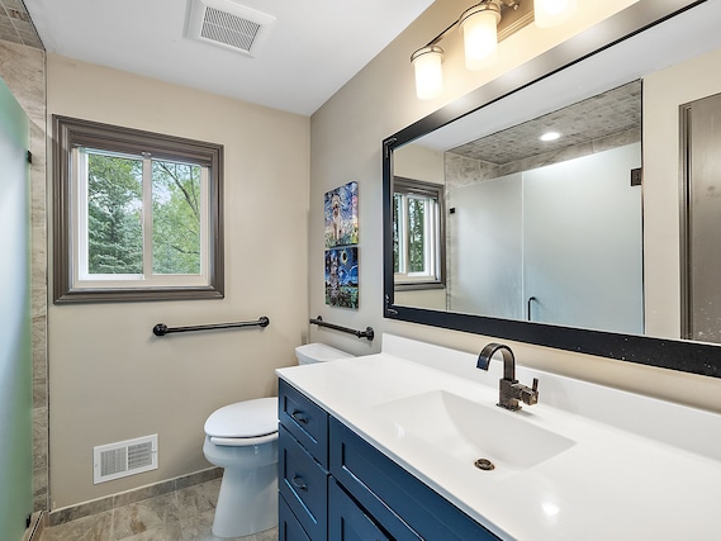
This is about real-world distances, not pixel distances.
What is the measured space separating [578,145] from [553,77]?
224mm

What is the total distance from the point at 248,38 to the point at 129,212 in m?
1.17

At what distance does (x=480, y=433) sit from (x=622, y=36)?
110 cm

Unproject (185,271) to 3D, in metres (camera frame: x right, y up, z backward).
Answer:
(-1.09, -0.01, -2.18)

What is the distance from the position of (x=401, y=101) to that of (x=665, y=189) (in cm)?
115

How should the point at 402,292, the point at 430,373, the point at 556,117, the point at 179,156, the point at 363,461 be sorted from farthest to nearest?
the point at 179,156 → the point at 402,292 → the point at 430,373 → the point at 556,117 → the point at 363,461

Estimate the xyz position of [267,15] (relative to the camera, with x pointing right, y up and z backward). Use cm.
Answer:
(-40, 110, -151)

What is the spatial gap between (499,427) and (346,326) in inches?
46.3

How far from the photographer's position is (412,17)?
1.53 m

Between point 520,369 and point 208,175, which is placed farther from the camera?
point 208,175

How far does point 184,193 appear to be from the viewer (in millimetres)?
2178

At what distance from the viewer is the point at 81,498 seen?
181cm

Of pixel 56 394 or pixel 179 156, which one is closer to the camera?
pixel 56 394

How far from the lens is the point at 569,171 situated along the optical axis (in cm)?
101

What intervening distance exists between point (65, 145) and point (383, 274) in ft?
5.77

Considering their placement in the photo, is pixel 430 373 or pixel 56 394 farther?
pixel 56 394

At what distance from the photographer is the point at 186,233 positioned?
2182 millimetres

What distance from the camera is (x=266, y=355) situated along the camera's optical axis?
2.33 metres

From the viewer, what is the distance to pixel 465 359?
1260mm

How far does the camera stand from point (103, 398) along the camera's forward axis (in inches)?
73.6

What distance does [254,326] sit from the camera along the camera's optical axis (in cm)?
228

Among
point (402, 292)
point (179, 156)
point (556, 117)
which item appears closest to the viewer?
point (556, 117)

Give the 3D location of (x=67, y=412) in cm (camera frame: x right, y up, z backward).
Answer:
(-150, -73, -179)
